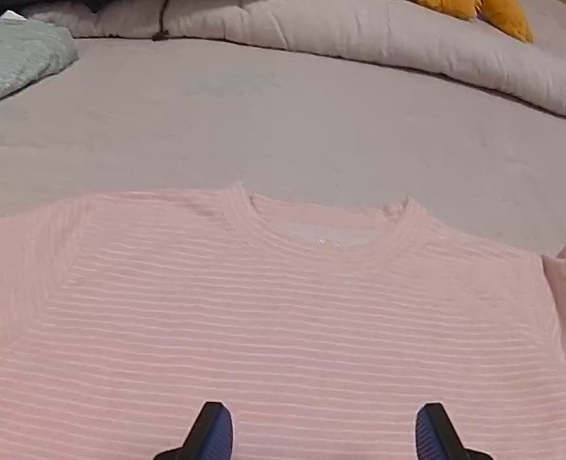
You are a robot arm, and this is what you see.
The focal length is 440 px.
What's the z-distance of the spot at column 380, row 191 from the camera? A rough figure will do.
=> 34 cm.
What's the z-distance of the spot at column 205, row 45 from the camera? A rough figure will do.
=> 55 cm.
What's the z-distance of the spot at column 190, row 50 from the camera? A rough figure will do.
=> 53 cm.
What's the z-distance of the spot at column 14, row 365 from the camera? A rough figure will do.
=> 20 cm.
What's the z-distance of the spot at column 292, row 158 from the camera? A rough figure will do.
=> 36 cm.
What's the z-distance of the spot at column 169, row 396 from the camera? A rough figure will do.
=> 20 cm.
